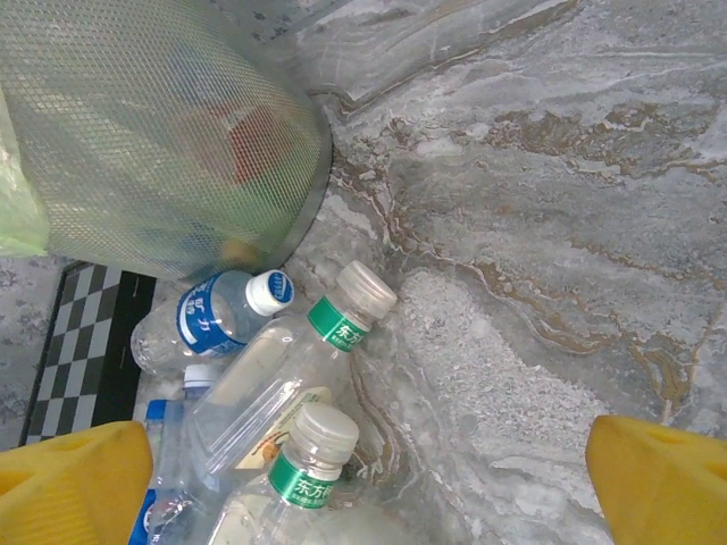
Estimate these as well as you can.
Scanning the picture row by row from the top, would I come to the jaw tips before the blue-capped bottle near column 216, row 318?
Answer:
No.
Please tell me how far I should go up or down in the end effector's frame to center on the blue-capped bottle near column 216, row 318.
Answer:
It's 9.7cm down in the gripper's frame.
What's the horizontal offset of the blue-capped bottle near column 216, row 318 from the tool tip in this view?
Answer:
Maybe 10.9cm left.
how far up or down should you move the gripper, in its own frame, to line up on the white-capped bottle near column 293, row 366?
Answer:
Move 10.0cm down.
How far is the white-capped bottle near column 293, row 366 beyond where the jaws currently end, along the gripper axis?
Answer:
Approximately 15.8cm.
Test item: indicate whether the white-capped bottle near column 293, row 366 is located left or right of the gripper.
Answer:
Left.
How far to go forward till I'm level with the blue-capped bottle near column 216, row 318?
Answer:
21.1cm more.
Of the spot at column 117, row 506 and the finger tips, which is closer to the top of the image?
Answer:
The finger tips are closer to the top edge than the spot at column 117, row 506.
